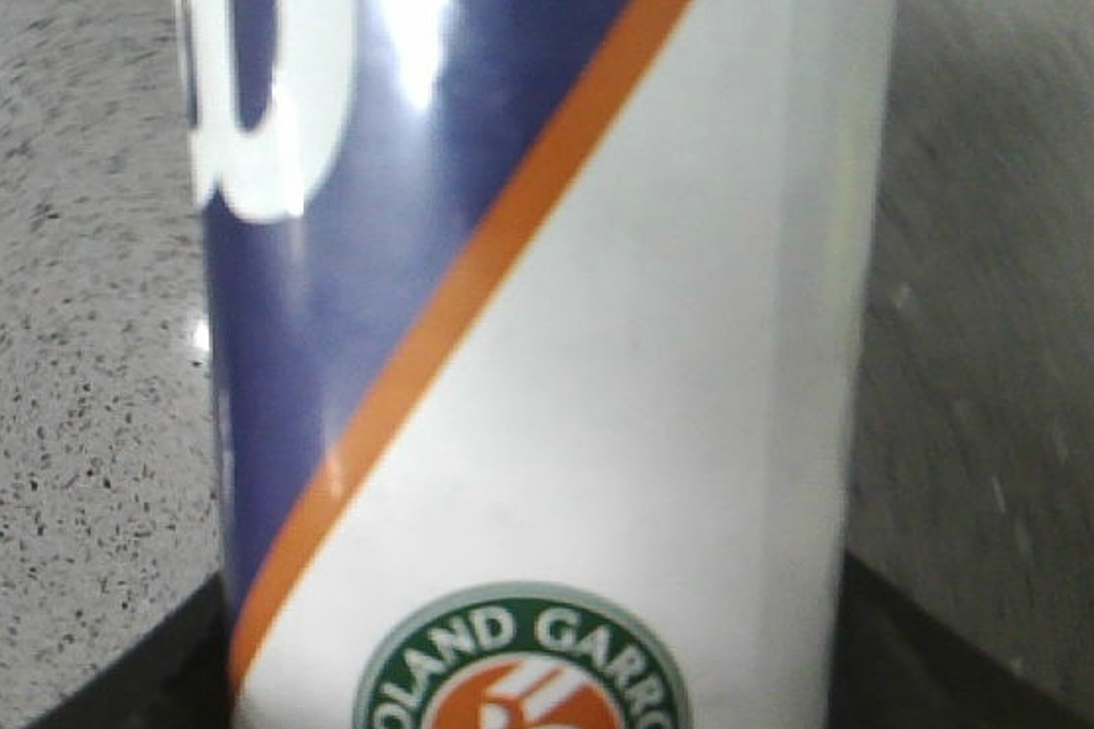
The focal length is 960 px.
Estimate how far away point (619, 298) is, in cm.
6.5
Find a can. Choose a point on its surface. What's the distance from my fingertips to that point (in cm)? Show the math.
Where the fingertips would meet: pixel (532, 617), depth ≈ 11.7 cm
Can: pixel (533, 158), depth ≈ 6.3 cm
Forward = object depth − fingertip depth = 6.3 − 11.7 = -5.4 cm
Right of the fingertips ≈ 0.0 cm
Down from the fingertips ≈ -4.5 cm
Straight-line distance = √(forward² + right² + down²) = √((-5.4)² + 0.0² + (-4.5)²) = 7.0 cm
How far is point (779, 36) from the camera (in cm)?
6.5
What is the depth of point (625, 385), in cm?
6.7
